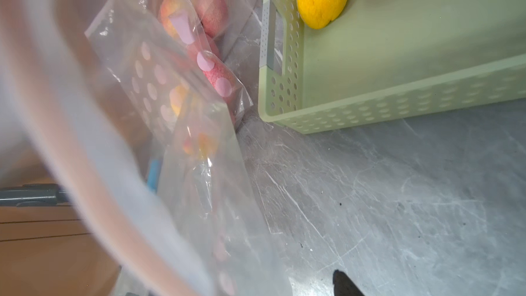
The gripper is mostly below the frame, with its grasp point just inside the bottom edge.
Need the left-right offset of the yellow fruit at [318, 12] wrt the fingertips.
62 millimeters to the right

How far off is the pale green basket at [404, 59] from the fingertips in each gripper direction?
146 millimeters to the right, then 94 millimeters up, then 178 millimeters forward

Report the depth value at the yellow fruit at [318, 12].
243 millimeters

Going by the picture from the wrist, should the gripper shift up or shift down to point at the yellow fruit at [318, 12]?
up

